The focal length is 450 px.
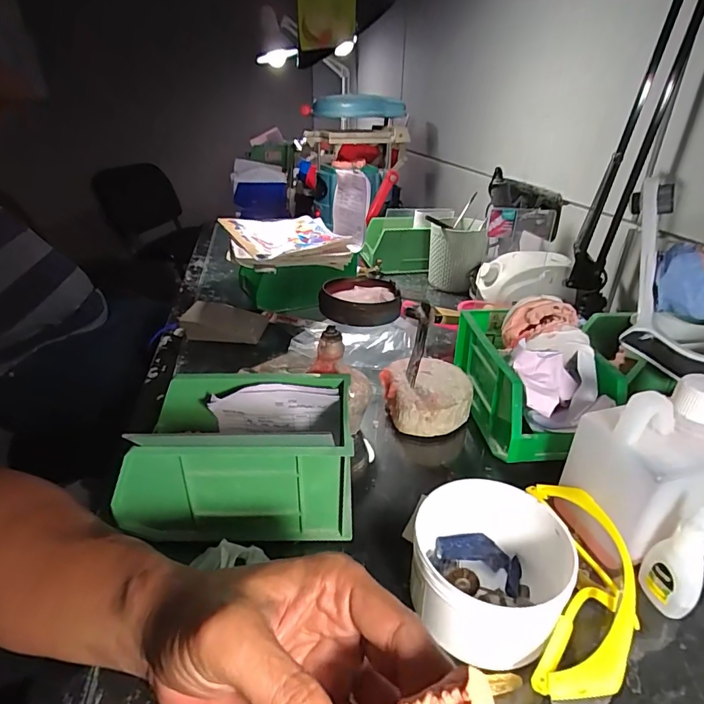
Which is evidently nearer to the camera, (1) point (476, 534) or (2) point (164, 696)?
(2) point (164, 696)

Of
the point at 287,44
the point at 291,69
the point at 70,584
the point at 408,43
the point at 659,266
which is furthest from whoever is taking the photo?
the point at 291,69

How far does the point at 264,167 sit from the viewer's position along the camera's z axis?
1418mm

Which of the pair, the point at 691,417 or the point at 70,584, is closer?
the point at 70,584

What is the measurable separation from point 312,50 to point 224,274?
15.67 inches

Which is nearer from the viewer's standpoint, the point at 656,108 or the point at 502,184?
the point at 656,108

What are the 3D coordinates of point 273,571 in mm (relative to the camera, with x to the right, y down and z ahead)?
(-35, 98, 201)

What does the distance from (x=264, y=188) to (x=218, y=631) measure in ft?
4.610

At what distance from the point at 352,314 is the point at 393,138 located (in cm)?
77.8

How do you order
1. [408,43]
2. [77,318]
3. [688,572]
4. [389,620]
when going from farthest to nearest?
[408,43]
[77,318]
[688,572]
[389,620]

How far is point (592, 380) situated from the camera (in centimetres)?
37.4

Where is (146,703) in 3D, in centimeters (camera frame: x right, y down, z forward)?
(-11.2, 19.1, 24.4)

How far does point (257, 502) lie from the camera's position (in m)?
0.321

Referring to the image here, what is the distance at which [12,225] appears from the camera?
91.8cm

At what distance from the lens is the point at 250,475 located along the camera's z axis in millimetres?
306

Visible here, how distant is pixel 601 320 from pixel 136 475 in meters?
0.469

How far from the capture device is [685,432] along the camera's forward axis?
0.297 m

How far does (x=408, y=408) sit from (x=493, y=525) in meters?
0.140

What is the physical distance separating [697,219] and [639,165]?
0.101 metres

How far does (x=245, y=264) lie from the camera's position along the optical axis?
0.589m

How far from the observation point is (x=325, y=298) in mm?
394

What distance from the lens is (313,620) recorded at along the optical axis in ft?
0.666

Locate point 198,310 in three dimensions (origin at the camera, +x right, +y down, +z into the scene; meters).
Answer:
(-0.210, -0.057, 0.612)
